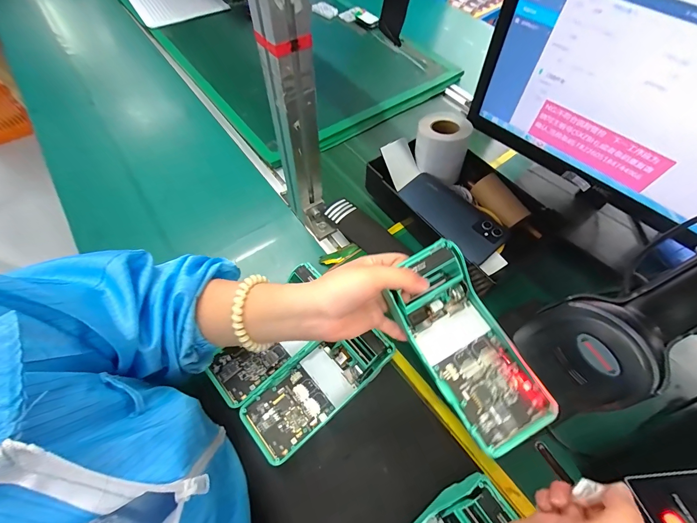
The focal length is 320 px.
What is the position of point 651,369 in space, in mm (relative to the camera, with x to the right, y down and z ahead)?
(166, 59, 174)

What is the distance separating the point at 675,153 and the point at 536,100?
161mm

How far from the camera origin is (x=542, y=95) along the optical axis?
40.7cm

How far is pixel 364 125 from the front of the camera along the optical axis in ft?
2.051

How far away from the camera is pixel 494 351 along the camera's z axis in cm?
28.8

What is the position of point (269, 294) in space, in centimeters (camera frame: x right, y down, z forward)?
(-7.1, 3.0, 28.3)

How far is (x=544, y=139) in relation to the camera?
0.446m

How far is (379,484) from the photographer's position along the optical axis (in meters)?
0.331

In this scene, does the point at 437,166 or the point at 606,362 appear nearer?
the point at 606,362

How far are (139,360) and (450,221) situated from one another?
391 millimetres

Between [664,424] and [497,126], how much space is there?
42.9 cm

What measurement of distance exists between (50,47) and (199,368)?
1.255 m

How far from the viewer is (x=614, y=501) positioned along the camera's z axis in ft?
0.677

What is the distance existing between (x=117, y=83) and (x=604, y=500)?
155.7 centimetres

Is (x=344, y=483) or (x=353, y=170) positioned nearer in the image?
(x=344, y=483)

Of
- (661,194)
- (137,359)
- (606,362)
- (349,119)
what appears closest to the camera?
(606,362)

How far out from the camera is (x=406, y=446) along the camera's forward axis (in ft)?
1.167

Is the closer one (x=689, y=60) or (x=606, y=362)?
(x=606, y=362)

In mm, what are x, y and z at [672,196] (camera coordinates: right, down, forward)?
(384, -77, 375)

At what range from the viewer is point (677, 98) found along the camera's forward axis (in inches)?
12.39

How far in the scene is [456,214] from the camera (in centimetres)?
45.1

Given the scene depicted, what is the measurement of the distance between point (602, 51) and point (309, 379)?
1.562ft

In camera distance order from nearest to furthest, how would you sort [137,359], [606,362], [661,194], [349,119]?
[606,362] < [137,359] < [661,194] < [349,119]
